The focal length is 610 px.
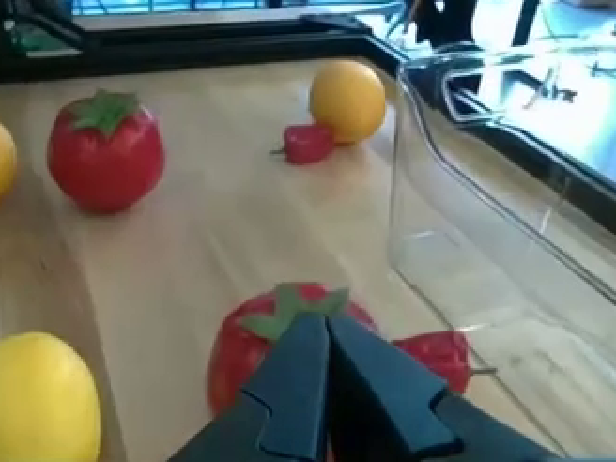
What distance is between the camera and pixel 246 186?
0.41 m

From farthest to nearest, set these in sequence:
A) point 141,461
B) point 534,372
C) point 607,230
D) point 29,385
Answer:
point 607,230, point 534,372, point 141,461, point 29,385

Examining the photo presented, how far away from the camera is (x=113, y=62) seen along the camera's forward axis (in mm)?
549

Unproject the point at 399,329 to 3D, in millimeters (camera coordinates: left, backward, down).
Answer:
(-45, -307, 49)

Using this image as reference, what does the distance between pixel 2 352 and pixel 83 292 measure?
9.8 centimetres

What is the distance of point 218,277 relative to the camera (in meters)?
0.33

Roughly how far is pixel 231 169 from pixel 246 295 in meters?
0.14

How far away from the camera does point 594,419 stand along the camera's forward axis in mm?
271

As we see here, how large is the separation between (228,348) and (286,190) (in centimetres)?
20.7

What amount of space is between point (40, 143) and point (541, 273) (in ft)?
1.15

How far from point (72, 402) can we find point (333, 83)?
12.51 inches

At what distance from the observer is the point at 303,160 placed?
0.44 metres

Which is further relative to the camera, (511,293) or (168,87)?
(168,87)

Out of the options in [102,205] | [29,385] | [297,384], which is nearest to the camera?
[297,384]

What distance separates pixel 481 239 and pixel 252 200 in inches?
5.74

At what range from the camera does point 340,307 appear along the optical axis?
8.61 inches

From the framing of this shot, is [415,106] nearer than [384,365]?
No

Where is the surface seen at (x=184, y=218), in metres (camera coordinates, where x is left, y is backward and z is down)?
(0.076, -0.371, -0.007)

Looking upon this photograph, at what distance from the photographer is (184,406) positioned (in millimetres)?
255

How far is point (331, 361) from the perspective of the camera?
0.09 meters

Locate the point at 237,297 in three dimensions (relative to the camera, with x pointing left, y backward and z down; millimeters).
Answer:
(37, -316, 35)

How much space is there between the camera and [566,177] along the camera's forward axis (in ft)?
1.41

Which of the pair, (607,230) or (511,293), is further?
(607,230)
